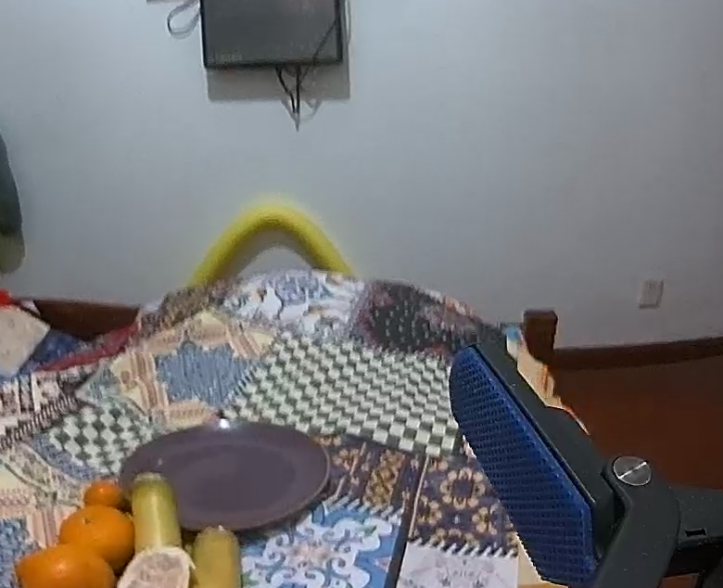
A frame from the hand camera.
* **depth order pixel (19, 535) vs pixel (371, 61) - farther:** pixel (371, 61)
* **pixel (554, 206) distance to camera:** 166 cm
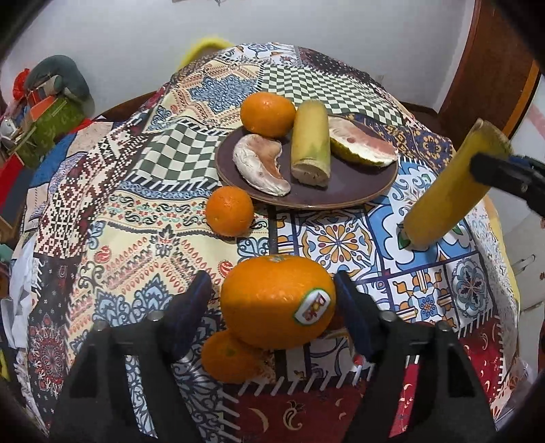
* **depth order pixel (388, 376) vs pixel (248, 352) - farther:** pixel (248, 352)
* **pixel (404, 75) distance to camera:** 120 cm
